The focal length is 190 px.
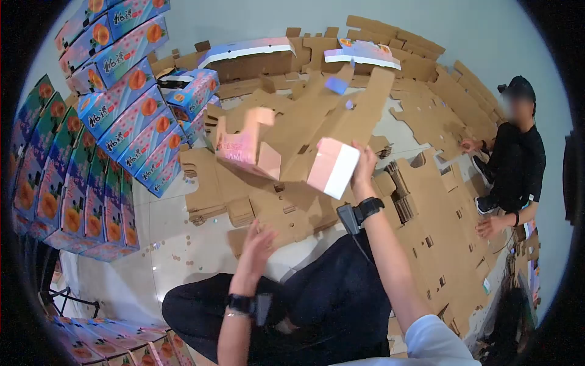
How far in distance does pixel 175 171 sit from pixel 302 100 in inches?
24.66

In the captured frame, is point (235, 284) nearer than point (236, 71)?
Yes

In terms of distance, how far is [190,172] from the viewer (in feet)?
2.09

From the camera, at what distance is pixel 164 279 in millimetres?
484

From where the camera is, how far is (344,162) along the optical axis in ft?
1.16

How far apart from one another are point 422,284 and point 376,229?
1.207ft

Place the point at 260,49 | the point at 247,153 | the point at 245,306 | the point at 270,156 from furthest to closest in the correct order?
the point at 260,49
the point at 270,156
the point at 247,153
the point at 245,306

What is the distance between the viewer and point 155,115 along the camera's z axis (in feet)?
1.44

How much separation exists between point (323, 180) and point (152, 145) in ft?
1.79

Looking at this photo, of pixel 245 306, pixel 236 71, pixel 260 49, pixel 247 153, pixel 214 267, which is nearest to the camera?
pixel 245 306

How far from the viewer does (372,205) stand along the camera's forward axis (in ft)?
1.17

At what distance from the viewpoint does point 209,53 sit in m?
0.70

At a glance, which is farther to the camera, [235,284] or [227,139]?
[227,139]

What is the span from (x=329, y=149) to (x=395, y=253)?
244 millimetres

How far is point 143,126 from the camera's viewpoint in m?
0.41

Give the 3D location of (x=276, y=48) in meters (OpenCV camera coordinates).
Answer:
(-0.081, -0.638, 0.749)

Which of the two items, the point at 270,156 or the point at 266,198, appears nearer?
the point at 270,156

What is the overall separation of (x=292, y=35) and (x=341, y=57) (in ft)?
1.01

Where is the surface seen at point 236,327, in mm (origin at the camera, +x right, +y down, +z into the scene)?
(-106, 276, 253)

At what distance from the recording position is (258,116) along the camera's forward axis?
40.0 cm

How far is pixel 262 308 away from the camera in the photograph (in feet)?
0.95

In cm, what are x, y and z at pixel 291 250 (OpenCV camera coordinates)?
(-0.7, 23.2, 57.3)

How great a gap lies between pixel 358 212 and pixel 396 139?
0.66 m
